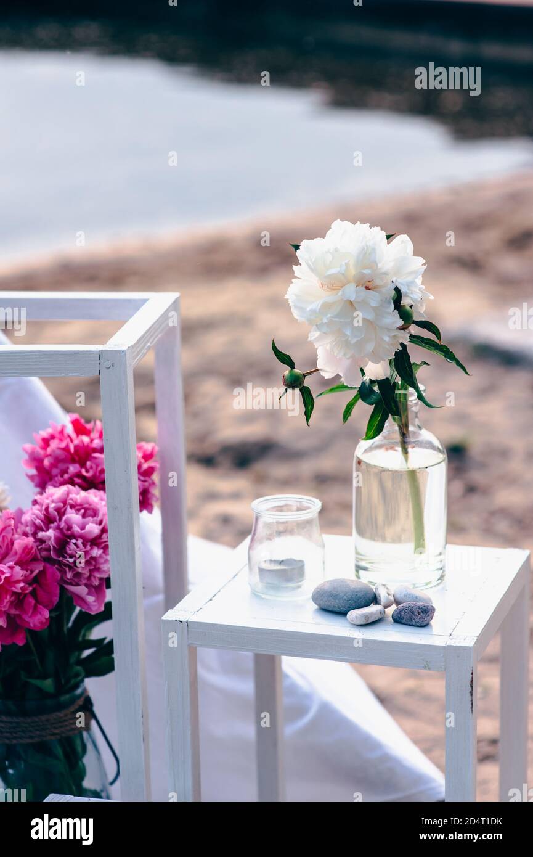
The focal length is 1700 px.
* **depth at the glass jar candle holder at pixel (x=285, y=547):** 154.6 cm
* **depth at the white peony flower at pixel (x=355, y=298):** 142.2 cm
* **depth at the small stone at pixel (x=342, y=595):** 150.6 cm
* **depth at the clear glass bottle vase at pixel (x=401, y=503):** 152.4 cm
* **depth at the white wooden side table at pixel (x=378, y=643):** 145.6 cm
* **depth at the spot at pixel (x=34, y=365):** 148.8 cm
